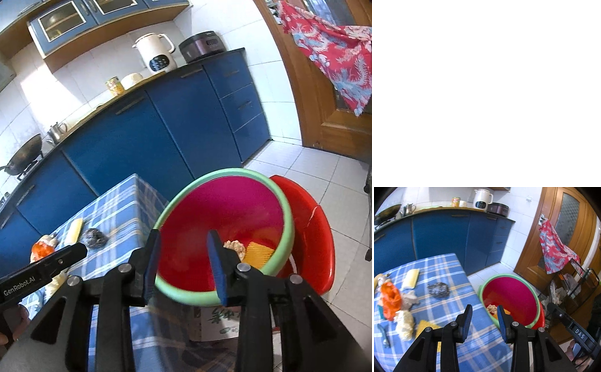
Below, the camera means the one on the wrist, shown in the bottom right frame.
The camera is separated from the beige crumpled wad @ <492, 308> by 48 cm.
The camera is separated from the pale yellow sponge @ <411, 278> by 22 cm.
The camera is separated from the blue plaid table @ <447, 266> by 32 cm.
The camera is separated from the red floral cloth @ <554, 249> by 65 cm.
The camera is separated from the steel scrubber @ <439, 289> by 20 cm.
